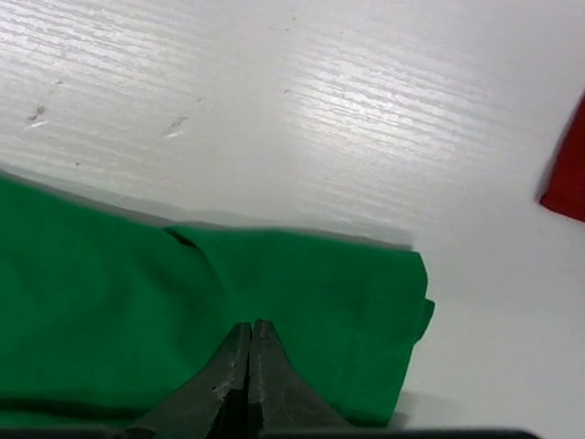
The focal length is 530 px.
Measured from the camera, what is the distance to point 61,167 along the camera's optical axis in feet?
0.551

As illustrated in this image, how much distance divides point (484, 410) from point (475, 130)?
11.1cm

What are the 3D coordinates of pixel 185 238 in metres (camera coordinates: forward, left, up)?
(0.172, 0.036, -0.006)

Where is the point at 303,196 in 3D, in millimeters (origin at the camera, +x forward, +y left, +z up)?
(176, -3, 7)

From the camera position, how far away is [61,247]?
0.169 meters

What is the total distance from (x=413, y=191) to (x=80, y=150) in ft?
0.359

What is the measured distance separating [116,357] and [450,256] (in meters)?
0.123

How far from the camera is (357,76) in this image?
6.53 inches

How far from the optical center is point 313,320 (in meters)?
0.181

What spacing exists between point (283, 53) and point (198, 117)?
3.2 cm

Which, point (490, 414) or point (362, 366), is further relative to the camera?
point (490, 414)

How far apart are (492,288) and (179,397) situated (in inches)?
5.41

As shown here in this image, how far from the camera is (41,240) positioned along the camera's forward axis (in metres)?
0.168

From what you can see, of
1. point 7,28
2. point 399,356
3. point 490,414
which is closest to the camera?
point 7,28

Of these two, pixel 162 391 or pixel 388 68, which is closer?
pixel 388 68

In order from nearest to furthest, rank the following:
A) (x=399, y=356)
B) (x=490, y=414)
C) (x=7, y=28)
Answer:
(x=7, y=28)
(x=399, y=356)
(x=490, y=414)

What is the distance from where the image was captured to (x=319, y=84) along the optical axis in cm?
16.6

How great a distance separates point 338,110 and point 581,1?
0.078 metres

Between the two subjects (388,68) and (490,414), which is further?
(490,414)

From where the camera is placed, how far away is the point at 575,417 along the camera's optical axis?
0.210 metres

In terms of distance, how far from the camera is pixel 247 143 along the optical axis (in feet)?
0.557

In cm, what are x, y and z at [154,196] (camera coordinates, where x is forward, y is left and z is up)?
(17.3, 4.6, 0.7)

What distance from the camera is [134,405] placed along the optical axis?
0.188 metres
